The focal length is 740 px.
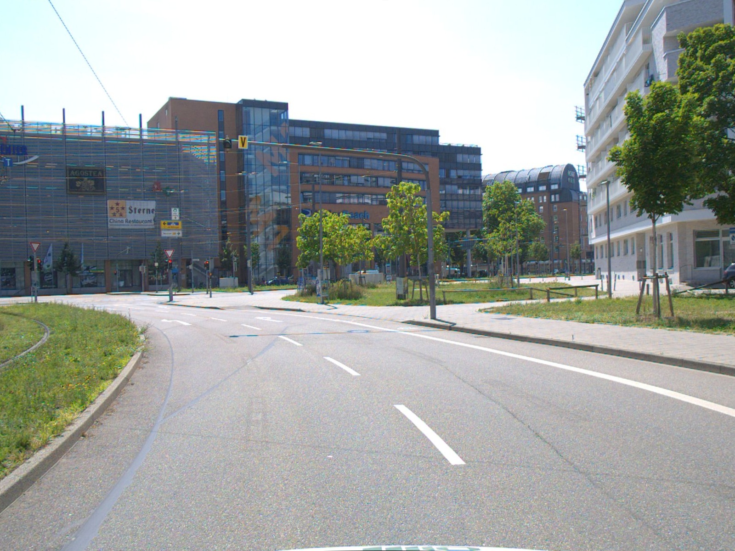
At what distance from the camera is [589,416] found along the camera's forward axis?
8.20m

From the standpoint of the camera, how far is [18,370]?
42.0 ft

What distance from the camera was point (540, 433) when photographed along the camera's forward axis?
287 inches

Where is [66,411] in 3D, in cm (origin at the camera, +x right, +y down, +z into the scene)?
(-340, 146, 845)

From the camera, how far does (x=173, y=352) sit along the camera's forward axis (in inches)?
654

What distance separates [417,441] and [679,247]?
144 ft

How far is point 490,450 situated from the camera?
6.59 m

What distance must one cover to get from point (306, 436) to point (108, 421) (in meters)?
2.49

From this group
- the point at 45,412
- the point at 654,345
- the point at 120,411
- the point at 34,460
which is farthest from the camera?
the point at 654,345

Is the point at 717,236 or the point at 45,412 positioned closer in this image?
the point at 45,412

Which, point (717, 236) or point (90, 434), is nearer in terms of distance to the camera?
point (90, 434)

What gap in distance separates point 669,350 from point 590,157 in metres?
67.5

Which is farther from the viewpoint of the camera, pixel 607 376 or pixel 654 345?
pixel 654 345

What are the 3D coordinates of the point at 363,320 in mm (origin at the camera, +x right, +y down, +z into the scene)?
(-173, 1658, 28650)

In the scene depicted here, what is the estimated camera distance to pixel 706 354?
12633mm

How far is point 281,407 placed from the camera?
9.16m

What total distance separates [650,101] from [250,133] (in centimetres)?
1203

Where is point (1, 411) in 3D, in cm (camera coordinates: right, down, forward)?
(-389, 137, 797)

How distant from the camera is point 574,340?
16.3m

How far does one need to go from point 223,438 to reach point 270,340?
40.7 feet

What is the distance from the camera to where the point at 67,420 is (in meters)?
7.63

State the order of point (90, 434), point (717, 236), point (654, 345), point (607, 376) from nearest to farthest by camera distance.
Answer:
1. point (90, 434)
2. point (607, 376)
3. point (654, 345)
4. point (717, 236)

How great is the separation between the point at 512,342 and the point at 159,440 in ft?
39.8
